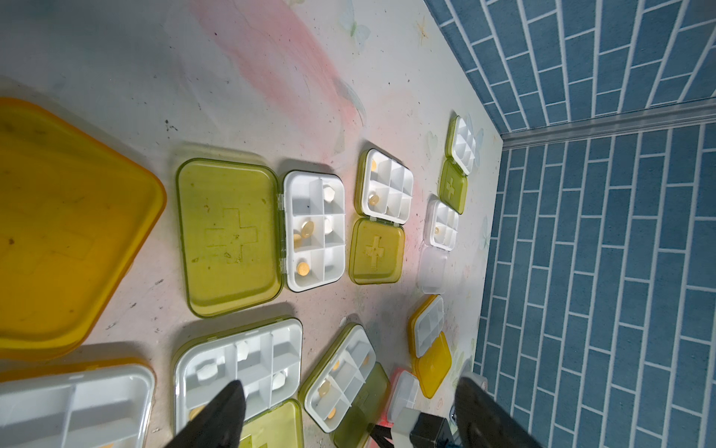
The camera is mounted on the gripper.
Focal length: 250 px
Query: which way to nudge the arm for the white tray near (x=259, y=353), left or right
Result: left
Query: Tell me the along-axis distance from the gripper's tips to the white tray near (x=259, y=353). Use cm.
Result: 7.8
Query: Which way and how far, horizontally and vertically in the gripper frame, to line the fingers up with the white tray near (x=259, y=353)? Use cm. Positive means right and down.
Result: -7.2, 7.8
